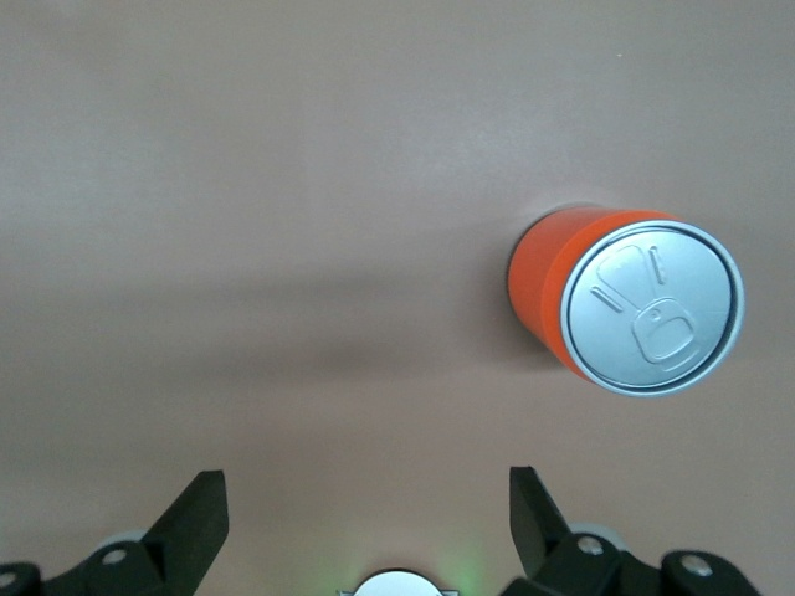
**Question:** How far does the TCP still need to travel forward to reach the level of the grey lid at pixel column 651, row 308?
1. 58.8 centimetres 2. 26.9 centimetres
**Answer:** 2

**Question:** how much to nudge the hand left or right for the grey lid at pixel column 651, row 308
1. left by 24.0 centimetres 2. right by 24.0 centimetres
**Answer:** 2

